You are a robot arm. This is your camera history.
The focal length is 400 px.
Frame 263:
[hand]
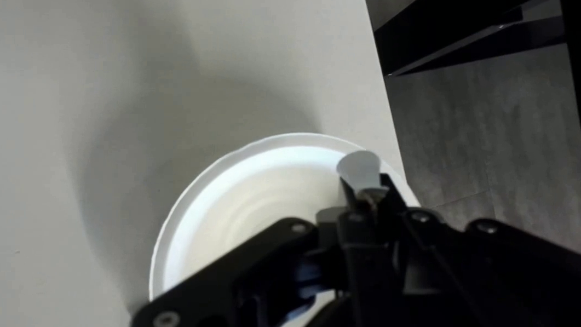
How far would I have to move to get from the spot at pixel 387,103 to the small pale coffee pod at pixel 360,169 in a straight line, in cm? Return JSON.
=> {"value_cm": 13.4}
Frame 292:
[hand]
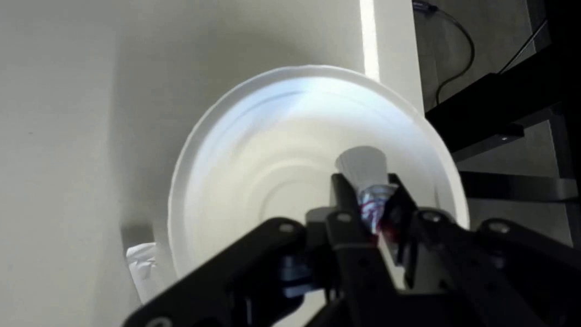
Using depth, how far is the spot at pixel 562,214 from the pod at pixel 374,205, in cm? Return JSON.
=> {"value_cm": 157.7}
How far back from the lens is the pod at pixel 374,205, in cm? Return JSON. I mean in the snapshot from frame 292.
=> {"value_cm": 14.9}
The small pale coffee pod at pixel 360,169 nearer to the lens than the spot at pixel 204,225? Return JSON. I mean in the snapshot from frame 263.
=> {"value": true}
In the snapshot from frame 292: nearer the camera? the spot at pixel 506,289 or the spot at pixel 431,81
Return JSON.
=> {"value": "spot at pixel 506,289"}
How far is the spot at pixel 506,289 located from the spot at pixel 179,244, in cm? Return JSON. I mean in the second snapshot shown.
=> {"value_cm": 13.0}
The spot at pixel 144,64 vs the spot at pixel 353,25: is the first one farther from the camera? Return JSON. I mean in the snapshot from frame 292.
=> {"value": false}
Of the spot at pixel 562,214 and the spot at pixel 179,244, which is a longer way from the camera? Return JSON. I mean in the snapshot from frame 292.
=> {"value": "spot at pixel 562,214"}
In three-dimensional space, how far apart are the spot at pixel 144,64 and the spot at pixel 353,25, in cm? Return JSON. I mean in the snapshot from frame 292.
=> {"value_cm": 15.0}
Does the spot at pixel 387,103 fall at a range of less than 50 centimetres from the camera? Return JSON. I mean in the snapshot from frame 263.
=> {"value": true}
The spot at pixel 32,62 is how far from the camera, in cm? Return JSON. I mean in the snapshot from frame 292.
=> {"value_cm": 22.6}
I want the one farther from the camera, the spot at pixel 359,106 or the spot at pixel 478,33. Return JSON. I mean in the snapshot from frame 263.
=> {"value": "spot at pixel 478,33"}
